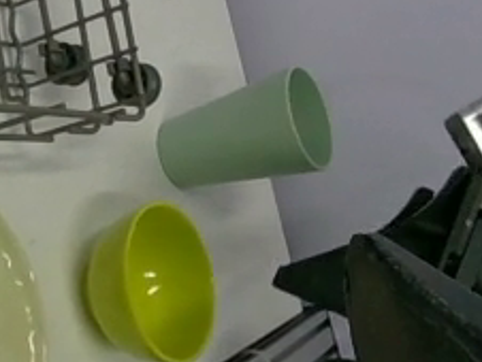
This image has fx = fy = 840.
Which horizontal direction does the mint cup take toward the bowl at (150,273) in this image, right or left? Left
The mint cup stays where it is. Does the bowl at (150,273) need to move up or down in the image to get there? Up
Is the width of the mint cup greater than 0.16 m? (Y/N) N
